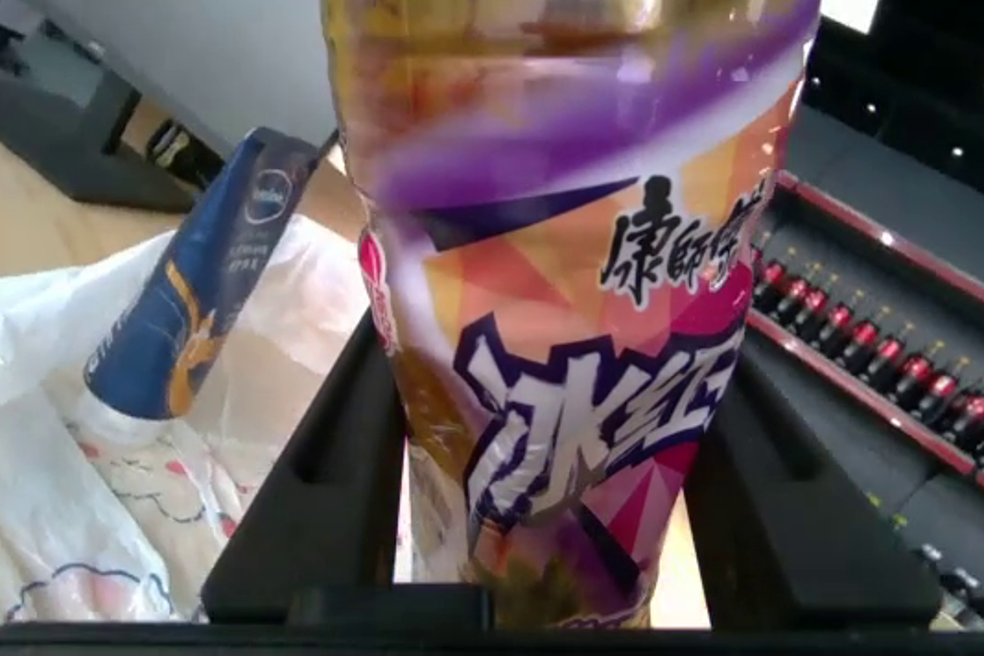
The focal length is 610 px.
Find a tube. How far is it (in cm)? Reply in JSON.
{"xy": [209, 288], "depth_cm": 30.5}
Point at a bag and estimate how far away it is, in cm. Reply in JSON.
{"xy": [15, 454], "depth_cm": 27.7}
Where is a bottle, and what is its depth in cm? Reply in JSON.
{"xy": [568, 306], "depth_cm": 6.8}
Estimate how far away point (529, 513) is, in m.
0.085
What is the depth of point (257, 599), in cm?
6.5
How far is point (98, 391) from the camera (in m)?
0.316
